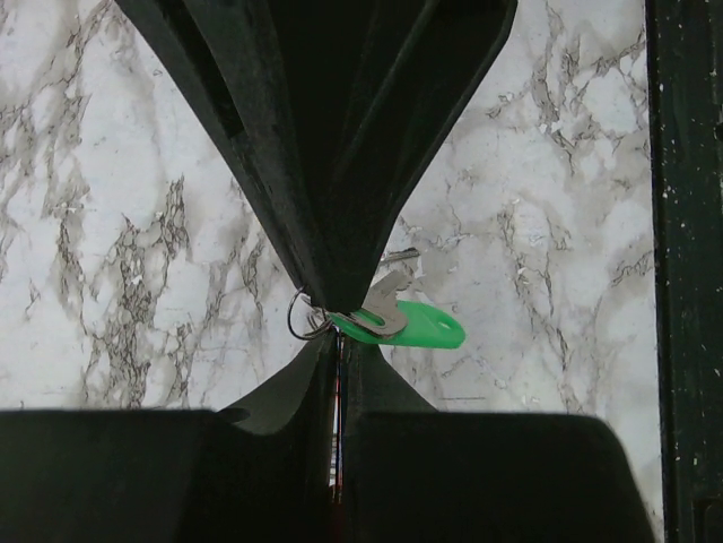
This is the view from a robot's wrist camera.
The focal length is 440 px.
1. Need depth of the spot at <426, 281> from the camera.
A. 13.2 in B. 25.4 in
A
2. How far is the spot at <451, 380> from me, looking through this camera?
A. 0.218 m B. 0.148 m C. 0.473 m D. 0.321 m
D
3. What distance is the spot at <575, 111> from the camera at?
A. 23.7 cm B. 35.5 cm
B
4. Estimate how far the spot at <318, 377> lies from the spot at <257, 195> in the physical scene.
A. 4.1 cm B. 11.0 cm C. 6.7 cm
A
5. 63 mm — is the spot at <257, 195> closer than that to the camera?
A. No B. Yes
A
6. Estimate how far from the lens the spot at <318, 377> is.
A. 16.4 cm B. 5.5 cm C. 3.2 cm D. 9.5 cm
D
